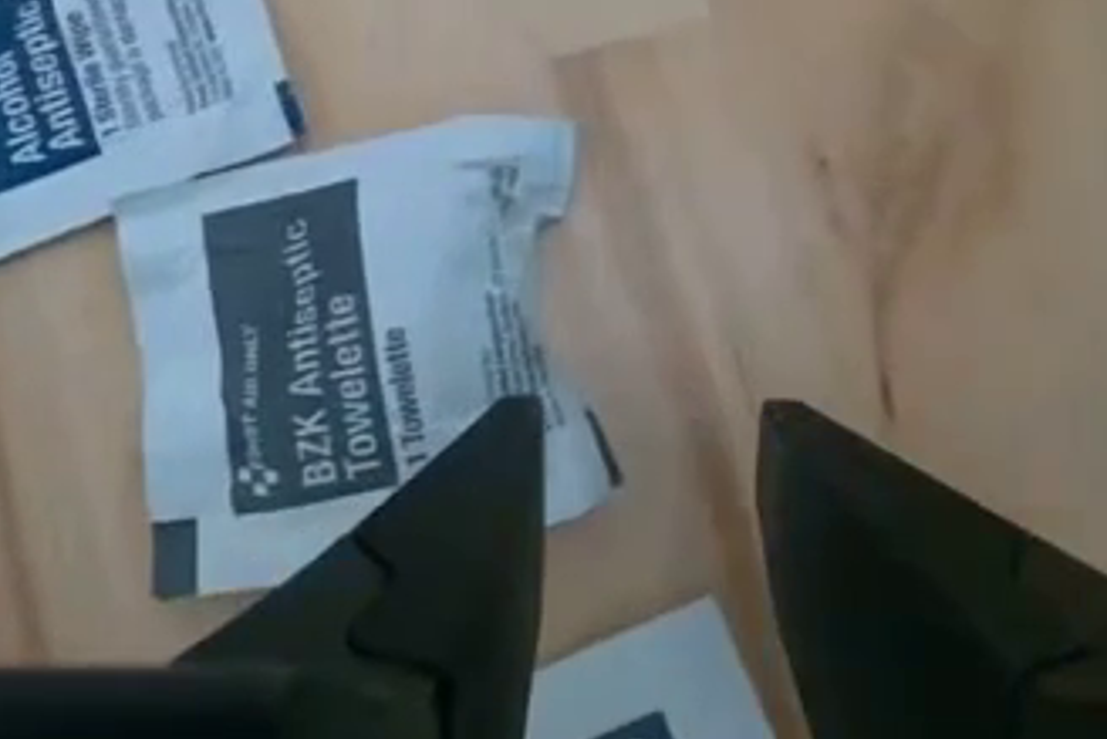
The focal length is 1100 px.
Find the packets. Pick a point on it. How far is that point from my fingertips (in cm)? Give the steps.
Where the fingertips would meet: at (655, 440), depth ≈ 10.9 cm
Packets: at (352, 349), depth ≈ 12.9 cm
Ahead = object depth - fingertip depth = 12.9 - 10.9 = 2.0 cm
Right of the fingertips ≈ -3.4 cm
Down from the fingertips ≈ -0.7 cm
Straight-line distance = √(ahead² + right² + down²) = √(2.0² + (-3.4)² + (-0.7)²) = 4.0 cm
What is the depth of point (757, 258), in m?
0.131
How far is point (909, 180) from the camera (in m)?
0.133
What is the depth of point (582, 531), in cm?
12.5
